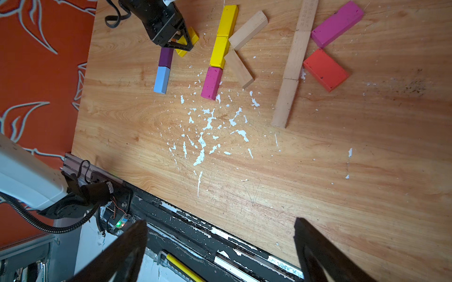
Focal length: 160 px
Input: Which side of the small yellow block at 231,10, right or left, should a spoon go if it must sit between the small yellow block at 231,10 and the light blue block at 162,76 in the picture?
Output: left
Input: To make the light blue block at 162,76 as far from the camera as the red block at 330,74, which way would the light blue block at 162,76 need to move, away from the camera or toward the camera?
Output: toward the camera
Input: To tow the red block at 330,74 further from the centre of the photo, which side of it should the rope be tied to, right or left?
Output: right
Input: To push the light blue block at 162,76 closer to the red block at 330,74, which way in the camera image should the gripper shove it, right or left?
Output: right
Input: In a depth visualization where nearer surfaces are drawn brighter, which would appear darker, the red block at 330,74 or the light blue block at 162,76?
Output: the light blue block
